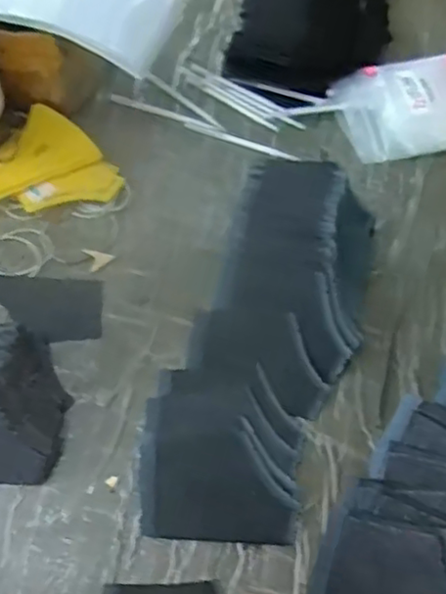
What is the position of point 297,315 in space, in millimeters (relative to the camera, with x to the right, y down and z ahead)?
(55, 15, 478)

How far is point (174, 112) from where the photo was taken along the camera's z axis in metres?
0.63

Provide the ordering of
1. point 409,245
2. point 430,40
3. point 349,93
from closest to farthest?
point 409,245
point 349,93
point 430,40

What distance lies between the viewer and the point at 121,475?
42.9 centimetres

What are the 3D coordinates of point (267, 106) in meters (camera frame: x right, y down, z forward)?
(0.041, -0.176, 0.631)

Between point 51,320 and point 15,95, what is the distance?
0.775 ft

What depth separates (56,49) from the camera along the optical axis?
22.35 inches

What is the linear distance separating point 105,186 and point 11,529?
0.30m

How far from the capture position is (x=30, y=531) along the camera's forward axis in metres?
0.40

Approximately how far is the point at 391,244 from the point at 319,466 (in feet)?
0.68

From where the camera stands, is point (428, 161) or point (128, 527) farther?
point (428, 161)

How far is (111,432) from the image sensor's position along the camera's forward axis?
1.471 ft

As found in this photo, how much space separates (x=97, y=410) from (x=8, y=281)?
0.458 feet

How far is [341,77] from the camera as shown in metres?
0.63

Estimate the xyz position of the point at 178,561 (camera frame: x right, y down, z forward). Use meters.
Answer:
(-0.029, 0.172, 0.396)

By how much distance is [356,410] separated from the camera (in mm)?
463

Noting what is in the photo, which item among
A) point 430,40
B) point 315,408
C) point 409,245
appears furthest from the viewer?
point 430,40

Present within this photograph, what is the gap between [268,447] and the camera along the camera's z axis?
439mm

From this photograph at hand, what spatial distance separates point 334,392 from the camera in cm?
47.1

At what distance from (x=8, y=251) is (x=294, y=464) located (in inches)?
11.50

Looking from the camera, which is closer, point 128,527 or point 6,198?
point 128,527

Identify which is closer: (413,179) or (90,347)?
(90,347)

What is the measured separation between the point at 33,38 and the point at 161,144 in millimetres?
135
